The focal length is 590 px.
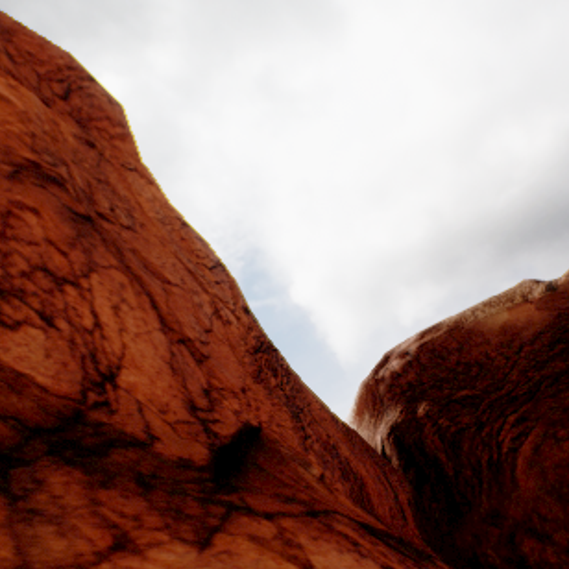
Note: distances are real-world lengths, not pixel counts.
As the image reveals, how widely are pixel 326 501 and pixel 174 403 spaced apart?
1.97 metres

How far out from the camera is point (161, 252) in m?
9.61

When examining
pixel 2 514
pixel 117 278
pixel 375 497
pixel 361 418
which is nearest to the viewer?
pixel 2 514

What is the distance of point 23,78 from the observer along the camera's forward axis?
9786 mm

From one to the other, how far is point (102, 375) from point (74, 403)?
0.62 meters

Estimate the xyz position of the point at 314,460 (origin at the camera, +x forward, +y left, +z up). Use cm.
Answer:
(772, -42, -241)

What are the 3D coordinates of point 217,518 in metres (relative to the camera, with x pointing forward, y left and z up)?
(4.55, 0.52, -1.86)

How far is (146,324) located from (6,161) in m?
2.24

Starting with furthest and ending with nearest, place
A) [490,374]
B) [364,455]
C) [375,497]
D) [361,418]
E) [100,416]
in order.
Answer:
[361,418], [490,374], [364,455], [375,497], [100,416]

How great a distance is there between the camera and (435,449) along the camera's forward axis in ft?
45.1

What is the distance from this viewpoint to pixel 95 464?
478 cm

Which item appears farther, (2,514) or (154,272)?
(154,272)

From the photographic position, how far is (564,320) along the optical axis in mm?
14377

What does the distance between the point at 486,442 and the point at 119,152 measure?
9768 mm

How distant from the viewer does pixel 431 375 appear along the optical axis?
1563 cm

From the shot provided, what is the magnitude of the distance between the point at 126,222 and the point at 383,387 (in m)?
9.40

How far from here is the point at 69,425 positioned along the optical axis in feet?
16.7

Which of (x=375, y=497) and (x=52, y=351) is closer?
(x=52, y=351)

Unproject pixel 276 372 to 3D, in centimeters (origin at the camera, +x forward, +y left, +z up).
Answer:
(1080, 12, -166)

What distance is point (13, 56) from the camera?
386 inches

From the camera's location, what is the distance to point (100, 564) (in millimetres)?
3480

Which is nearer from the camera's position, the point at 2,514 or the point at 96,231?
the point at 2,514

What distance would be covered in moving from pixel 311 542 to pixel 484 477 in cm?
954
